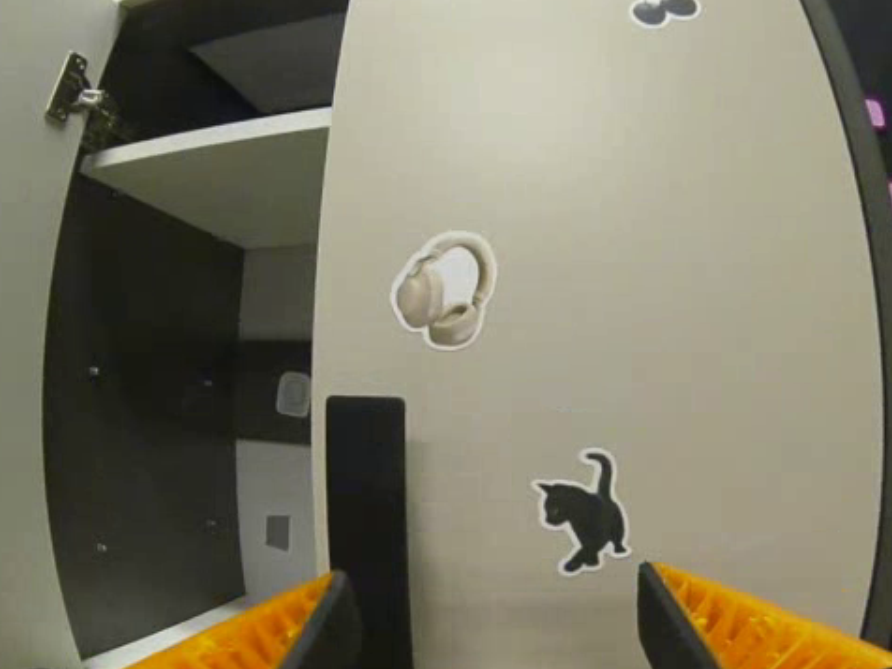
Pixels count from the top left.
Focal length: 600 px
Q1. In the real world, how wide is the headphone sticker @ (445,283)?
A1. Approx. 4.1 centimetres.

Q2. What distance separates the headphone sticker @ (445,283) from the camera?
A2. Approx. 25.3 centimetres.

